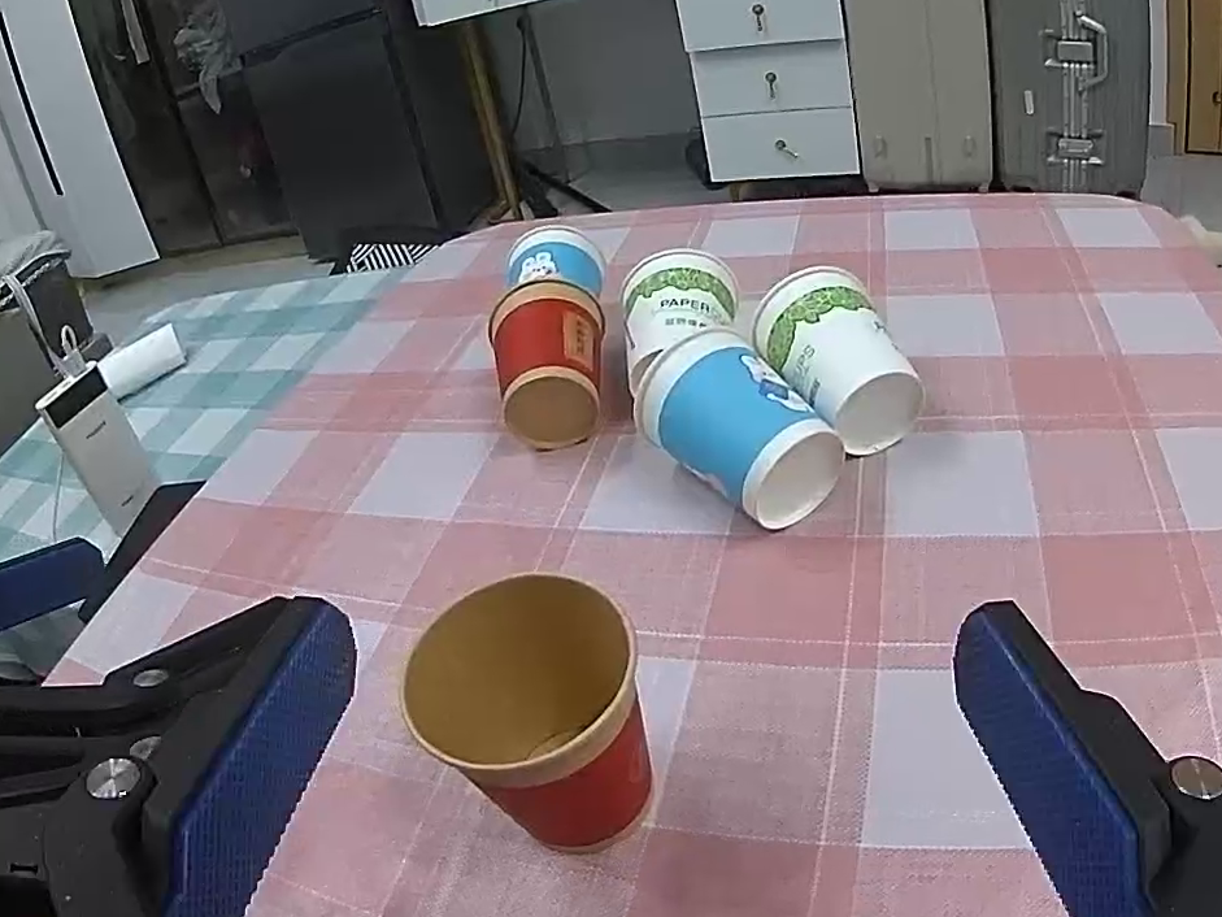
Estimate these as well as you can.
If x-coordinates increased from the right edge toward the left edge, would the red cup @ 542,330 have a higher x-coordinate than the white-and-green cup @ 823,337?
yes

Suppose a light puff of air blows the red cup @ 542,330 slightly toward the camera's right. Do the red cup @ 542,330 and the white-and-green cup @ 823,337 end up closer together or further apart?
closer together

